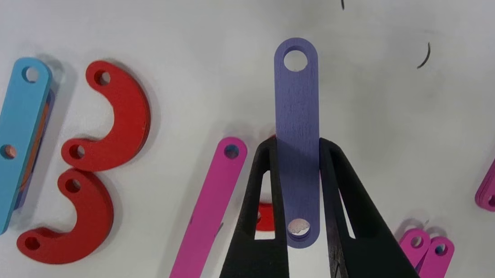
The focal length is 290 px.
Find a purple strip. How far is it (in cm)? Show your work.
Location: (297, 117)
Edge pixels: (277, 143), (319, 142)
Size in the image = √((319 - 277)² + (143 - 142)²) = 42 px
Real size ≈ 1.9 cm
Depth = focal length × real size / size in the image = 290 × 1.9 / 42 = 13.1 cm
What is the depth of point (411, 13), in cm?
19.0
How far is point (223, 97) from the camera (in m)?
0.191
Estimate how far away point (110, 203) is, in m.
0.196
